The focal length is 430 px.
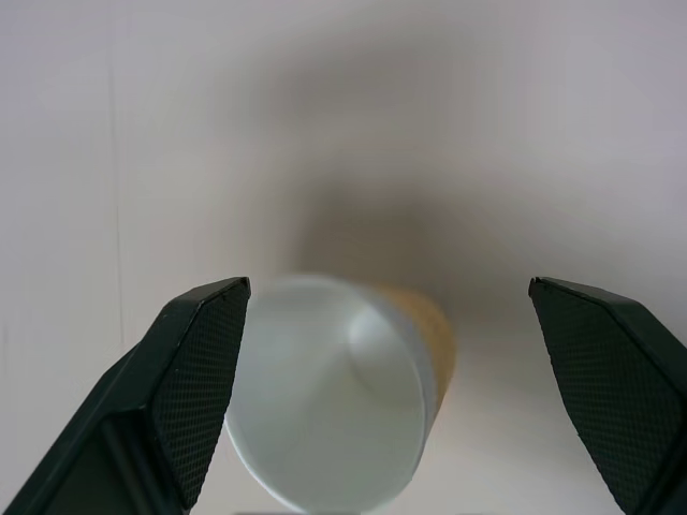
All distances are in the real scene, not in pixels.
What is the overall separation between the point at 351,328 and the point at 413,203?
0.067 metres

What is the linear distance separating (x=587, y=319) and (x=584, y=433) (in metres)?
0.022

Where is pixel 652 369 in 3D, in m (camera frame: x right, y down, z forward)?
(0.047, 0.017, 0.064)

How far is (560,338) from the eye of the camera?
91mm

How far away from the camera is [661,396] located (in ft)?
0.203

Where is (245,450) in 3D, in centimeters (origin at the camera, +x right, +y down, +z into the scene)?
(-3.2, 6.1, 13.5)

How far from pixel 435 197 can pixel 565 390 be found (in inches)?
4.87

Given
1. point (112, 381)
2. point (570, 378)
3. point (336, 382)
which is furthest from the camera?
point (336, 382)

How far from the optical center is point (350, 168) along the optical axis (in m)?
0.218

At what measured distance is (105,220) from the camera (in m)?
0.314

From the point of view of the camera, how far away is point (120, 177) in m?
0.304

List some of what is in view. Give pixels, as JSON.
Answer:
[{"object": "cup", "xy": [337, 403]}]

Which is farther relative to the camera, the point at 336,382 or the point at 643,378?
the point at 336,382

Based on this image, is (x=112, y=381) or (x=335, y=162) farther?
(x=335, y=162)

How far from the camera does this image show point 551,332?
96 mm

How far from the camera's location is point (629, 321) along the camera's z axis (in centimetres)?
7.1

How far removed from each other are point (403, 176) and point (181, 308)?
15.2 cm

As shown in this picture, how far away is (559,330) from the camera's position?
9.2 centimetres
